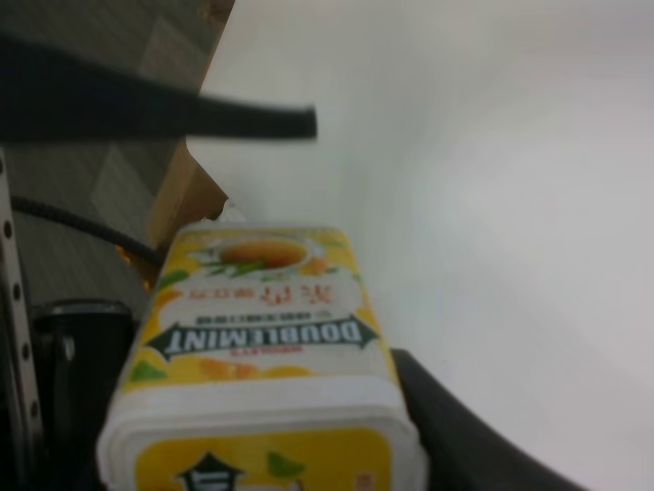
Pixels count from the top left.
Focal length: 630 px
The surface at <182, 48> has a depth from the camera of 1.72 m.
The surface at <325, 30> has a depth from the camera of 0.48 m.
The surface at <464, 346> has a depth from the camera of 0.38 m.
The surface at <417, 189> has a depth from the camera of 0.41 m.
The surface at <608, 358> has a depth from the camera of 0.32 m.
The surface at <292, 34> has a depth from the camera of 0.51 m.
